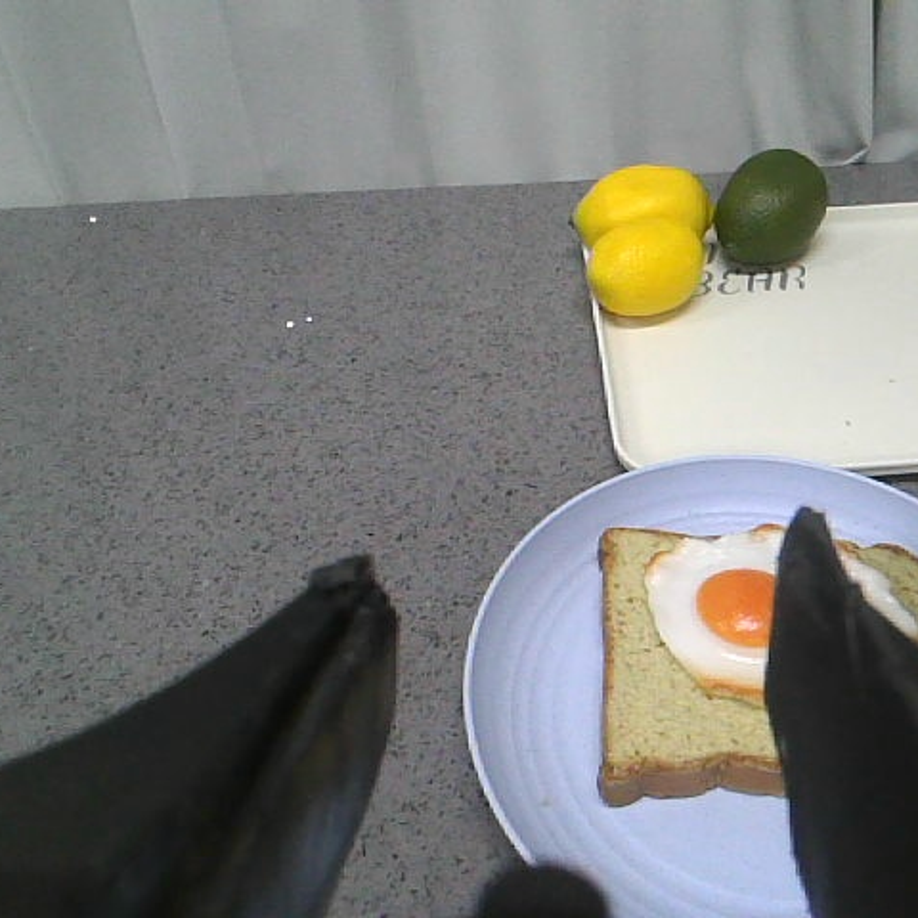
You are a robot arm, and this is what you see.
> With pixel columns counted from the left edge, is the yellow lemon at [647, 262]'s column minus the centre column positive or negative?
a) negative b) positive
b
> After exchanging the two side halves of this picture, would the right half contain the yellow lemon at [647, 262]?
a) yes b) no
b
